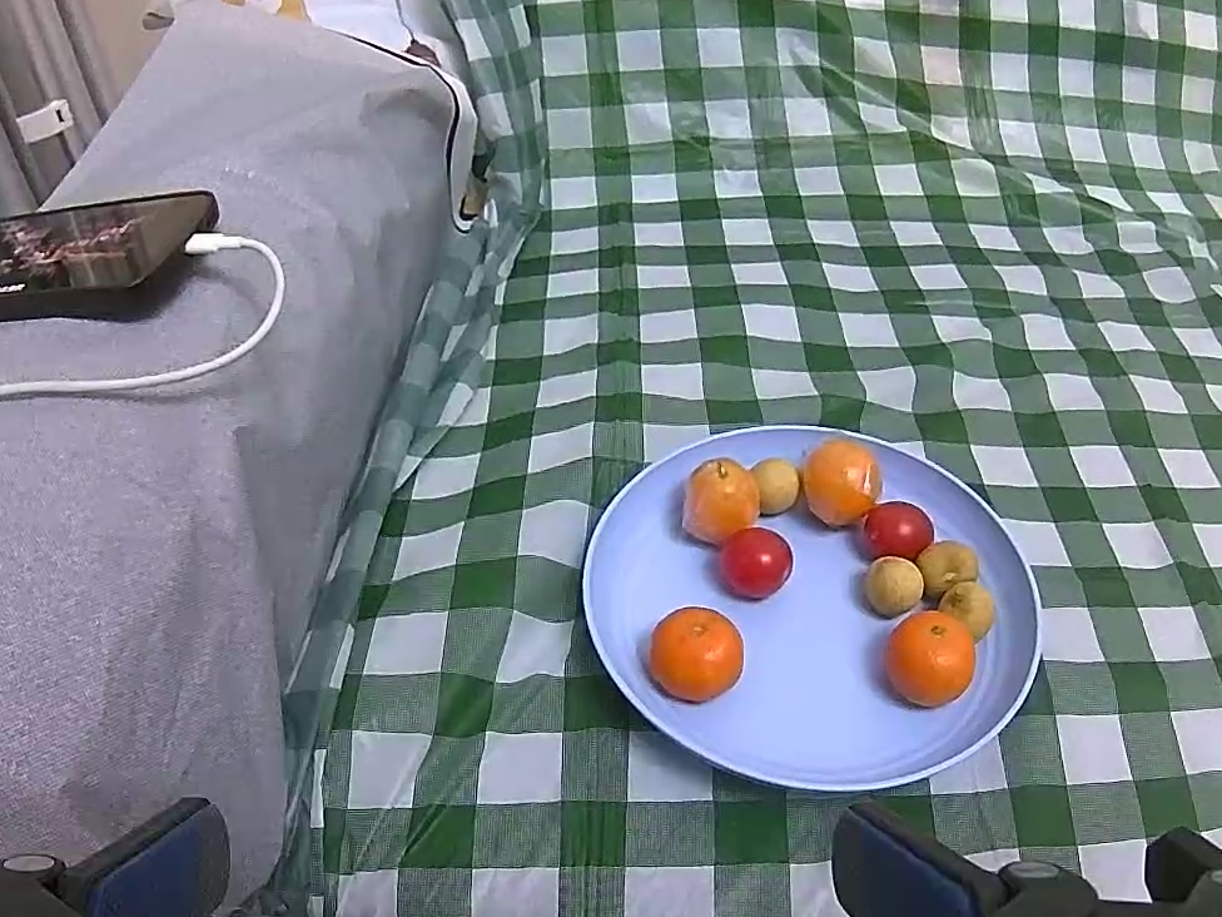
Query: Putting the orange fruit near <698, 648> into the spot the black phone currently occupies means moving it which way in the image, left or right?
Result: left
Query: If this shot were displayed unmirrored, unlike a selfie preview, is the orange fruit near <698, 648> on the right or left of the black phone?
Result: right
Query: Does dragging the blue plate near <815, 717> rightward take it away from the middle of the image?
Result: yes
